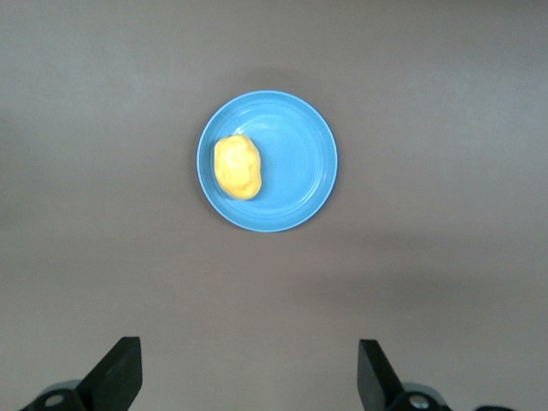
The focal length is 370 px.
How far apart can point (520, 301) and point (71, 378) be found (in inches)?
29.57

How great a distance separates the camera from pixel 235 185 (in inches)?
19.69

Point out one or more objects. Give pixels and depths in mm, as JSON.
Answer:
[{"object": "potato", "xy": [235, 168], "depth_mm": 493}]

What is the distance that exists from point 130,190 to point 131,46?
20.3cm

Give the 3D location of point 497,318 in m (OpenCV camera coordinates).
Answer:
(0.373, 0.190, 0.604)

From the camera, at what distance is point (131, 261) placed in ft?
1.860

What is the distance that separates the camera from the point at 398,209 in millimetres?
568

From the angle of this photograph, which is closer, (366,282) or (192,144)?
(192,144)

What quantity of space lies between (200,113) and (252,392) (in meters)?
0.457

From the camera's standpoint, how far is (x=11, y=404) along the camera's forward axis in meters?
0.599

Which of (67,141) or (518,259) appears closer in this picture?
(67,141)

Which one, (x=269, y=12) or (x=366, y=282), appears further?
(x=366, y=282)

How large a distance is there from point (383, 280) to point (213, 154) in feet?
1.081

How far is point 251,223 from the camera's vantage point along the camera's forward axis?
545 mm

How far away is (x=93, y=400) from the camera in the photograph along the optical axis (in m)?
0.112

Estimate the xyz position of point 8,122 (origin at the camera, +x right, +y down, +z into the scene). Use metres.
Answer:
(-0.380, -0.118, 0.528)

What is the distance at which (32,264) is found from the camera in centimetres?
56.2

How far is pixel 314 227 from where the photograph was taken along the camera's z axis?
568mm
